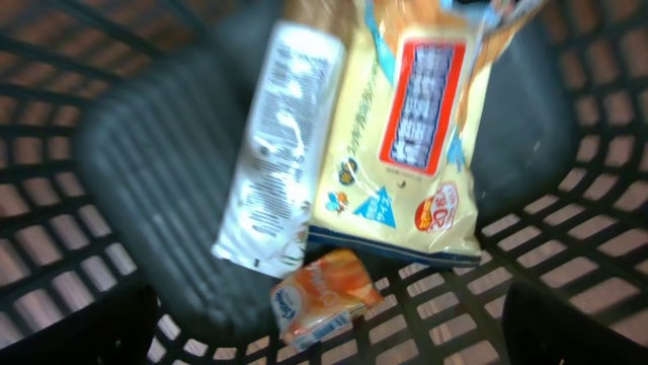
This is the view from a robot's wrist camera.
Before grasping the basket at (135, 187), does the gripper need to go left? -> Yes
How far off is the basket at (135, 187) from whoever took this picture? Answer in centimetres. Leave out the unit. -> 27.2
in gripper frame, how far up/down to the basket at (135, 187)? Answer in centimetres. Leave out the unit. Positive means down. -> 5.0
